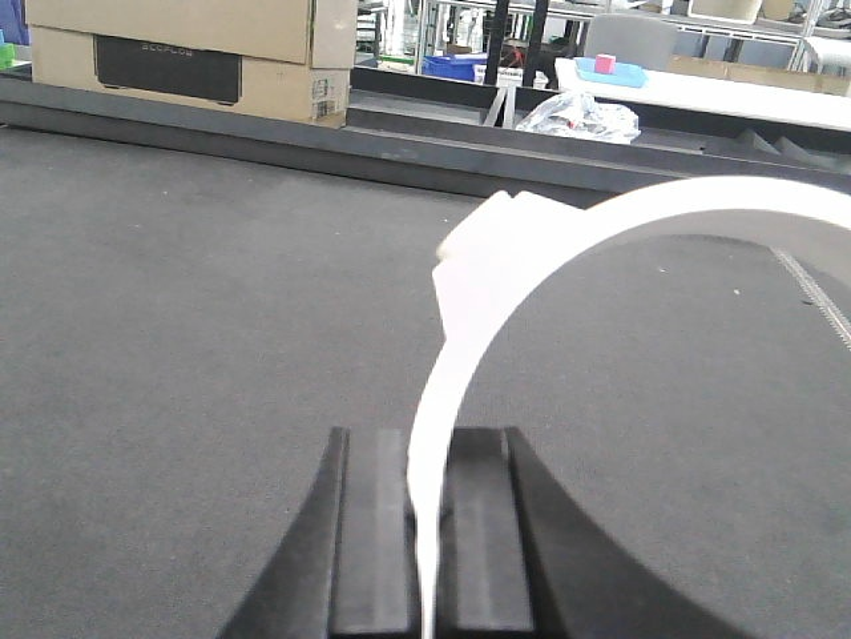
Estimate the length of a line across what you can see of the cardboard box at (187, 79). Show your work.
Actual span: about 8.5 cm
Endpoints: (184, 104), (192, 50)
Span in pixels = sqrt((192 - 184)^2 + (104 - 50)^2) = 55 px
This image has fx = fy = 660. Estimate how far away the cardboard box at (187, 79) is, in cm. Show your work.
Depth = focal length * actual span / span in pixels = 660 * 8.5 / 55 = 102.0 cm
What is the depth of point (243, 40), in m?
1.018
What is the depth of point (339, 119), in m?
1.182
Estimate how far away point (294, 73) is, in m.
1.032
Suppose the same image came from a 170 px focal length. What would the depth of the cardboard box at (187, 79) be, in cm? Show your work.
Depth = focal length * actual span / span in pixels = 170 * 8.5 / 55 = 26.3 cm
